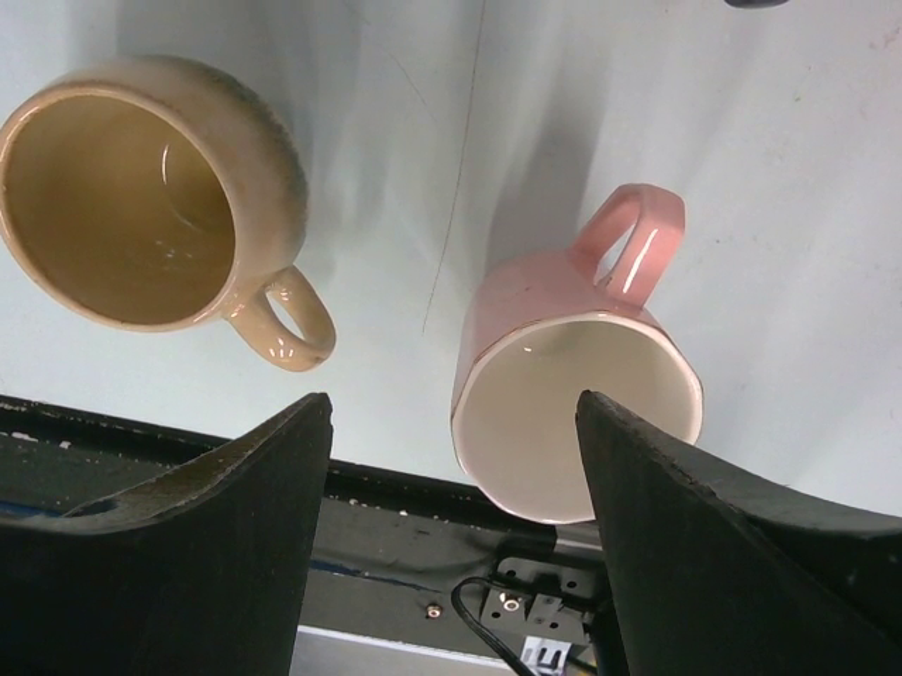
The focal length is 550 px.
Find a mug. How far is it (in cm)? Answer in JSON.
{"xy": [155, 190], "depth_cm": 24.7}
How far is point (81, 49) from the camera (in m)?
0.24
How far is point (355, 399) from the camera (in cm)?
31.2
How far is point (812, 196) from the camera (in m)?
0.25
